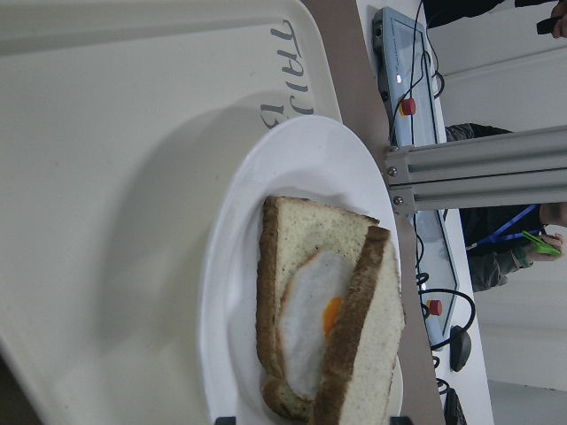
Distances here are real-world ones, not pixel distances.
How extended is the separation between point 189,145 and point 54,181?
0.232ft

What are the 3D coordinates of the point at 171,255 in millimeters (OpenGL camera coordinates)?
(-54, -19, -197)

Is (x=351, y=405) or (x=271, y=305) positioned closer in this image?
(x=351, y=405)

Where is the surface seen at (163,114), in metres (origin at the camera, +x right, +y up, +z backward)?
(-0.058, 0.048, -0.198)

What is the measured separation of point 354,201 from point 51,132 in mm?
217

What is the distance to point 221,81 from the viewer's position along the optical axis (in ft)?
0.763

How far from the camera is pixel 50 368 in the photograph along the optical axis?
0.148m

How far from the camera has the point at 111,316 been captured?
0.170 metres

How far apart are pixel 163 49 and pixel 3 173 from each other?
0.317ft

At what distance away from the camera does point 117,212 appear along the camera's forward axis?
175 mm

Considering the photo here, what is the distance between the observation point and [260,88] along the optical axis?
26.0 cm

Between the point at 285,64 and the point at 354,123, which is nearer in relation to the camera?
the point at 285,64

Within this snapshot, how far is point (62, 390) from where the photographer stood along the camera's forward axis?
0.151 meters

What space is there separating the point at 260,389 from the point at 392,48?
2.089ft

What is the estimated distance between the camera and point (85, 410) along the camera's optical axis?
0.520 ft

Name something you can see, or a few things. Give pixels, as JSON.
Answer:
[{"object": "fried egg", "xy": [309, 305]}]

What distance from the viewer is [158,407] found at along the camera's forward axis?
0.185m

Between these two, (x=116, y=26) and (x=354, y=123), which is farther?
(x=354, y=123)
